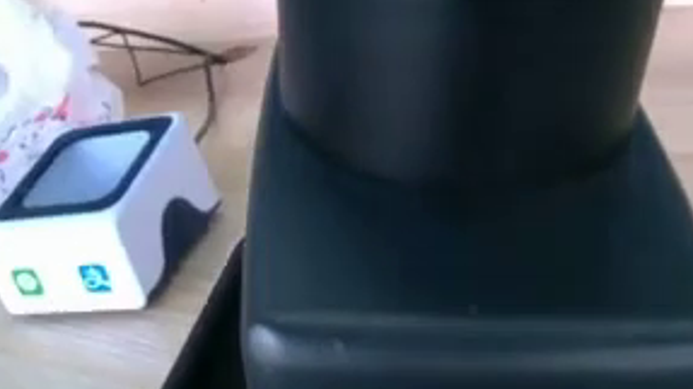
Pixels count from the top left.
> Give me the direct distance from the surface at column 44, row 291 to the surface at column 213, row 146.
Straight line: 20.7cm.
> What is the direct line distance between the surface at column 25, row 109 and the surface at column 571, row 225?
About 57.7cm apart.
> The surface at column 421, row 225 is how far from the surface at column 189, row 254?
Just about 41.1cm.
> Tell me the distance from the camera to the surface at column 571, row 225.
6.7cm, roughly.
> Please compare the surface at column 213, row 146 and the surface at column 189, row 254 and say which is nearer to the camera.
I'd say the surface at column 189, row 254.
> hey which is further back, the surface at column 44, row 291 or the surface at column 25, row 109
I'd go with the surface at column 25, row 109.
> The surface at column 385, row 189 — depth?
The surface at column 385, row 189 sits about 7.0cm away.
> Could you estimate how far the surface at column 421, row 225 is from the camera?
Maybe 6.7cm.
